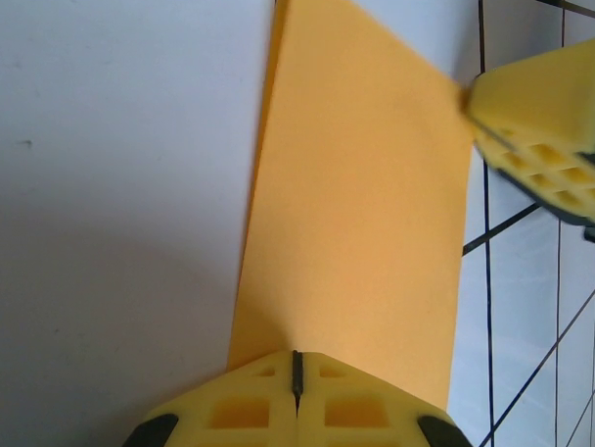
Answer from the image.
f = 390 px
Could you work out the distance between the surface at x=94, y=133 and the surface at x=216, y=307?
[A] 5 millimeters [B] 19 millimeters [C] 9 millimeters [D] 40 millimeters
Answer: D
Need depth of the surface at x=99, y=374 from the camera.
[A] 33 millimeters [B] 66 millimeters [C] 133 millimeters
Answer: B
Please report the distance between the lens and the surface at x=292, y=168.
[A] 27 millimeters [B] 50 millimeters [C] 92 millimeters
Answer: C
How much more depth does the surface at x=379, y=58 have than the surface at x=94, y=133?
[A] 47 millimeters [B] 95 millimeters
Answer: A
What's the straight distance from the surface at x=169, y=104 over to the surface at x=292, y=168?
[A] 32 millimeters [B] 68 millimeters
Answer: A
